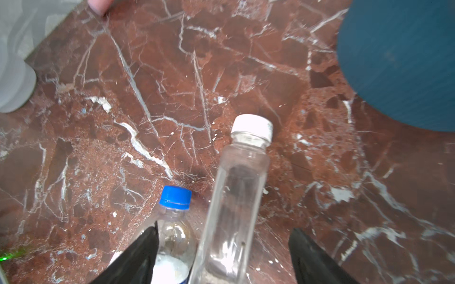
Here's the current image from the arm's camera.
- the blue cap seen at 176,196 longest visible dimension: 29 mm
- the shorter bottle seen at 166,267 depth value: 139 mm
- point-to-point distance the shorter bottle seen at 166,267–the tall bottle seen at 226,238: 66 mm
